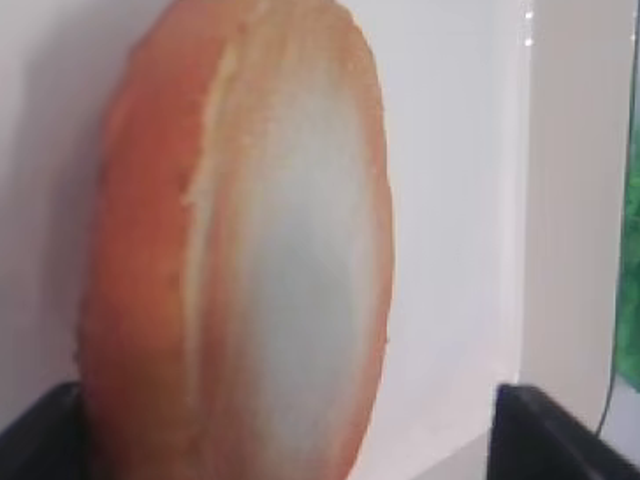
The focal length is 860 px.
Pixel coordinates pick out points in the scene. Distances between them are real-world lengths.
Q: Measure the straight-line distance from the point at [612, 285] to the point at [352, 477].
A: 8.9 centimeters
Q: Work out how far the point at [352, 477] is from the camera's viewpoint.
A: 21.9 centimeters
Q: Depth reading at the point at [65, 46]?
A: 13.8 centimeters
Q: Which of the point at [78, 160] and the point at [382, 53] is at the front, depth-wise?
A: the point at [78, 160]
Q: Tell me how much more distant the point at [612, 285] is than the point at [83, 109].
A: 9.7 centimeters
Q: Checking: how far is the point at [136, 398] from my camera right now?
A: 10.0 centimeters
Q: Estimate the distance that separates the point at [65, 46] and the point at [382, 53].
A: 7.7 centimeters
